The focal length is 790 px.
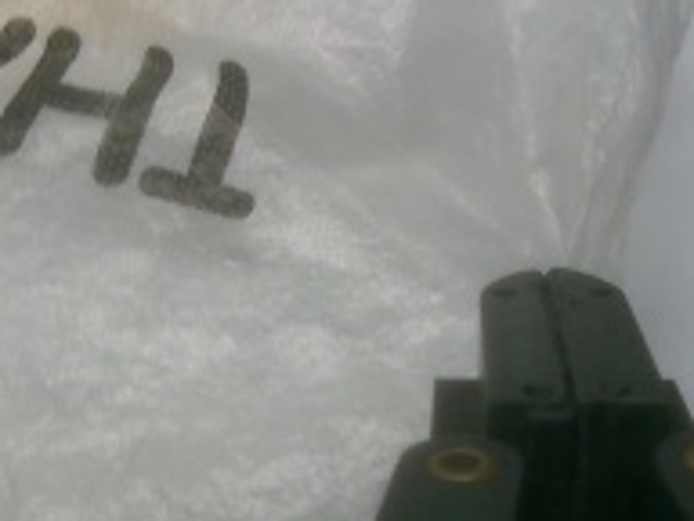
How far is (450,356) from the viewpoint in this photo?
0.127 m

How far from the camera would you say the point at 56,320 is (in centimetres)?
13.0

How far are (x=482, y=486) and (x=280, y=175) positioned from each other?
9.1 centimetres

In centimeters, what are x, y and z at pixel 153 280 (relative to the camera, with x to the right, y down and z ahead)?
(-3.1, 0.3, 13.5)

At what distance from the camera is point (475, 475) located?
0.068 metres

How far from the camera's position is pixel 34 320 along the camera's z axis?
13.0 cm

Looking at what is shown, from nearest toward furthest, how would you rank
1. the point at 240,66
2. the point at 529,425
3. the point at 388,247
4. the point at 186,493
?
1. the point at 529,425
2. the point at 186,493
3. the point at 388,247
4. the point at 240,66

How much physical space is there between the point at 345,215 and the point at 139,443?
5.1cm

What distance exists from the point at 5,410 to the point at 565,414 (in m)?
0.103

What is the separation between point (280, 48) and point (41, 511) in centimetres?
9.5

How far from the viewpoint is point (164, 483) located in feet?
0.381

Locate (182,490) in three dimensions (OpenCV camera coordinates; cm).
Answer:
(-2.3, 3.3, 11.5)

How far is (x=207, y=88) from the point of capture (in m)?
0.159

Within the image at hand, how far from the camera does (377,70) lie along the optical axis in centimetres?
15.9

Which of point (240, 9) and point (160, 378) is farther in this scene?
point (240, 9)

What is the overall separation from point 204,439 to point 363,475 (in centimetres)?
2.4

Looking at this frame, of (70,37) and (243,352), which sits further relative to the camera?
(70,37)

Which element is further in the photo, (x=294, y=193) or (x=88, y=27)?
(x=88, y=27)

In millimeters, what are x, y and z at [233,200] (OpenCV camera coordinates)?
(-19, -10, 144)

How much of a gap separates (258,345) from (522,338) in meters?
0.053

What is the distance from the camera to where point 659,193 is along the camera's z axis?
0.503 ft

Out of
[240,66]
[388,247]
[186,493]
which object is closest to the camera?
[186,493]

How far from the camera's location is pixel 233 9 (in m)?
0.170
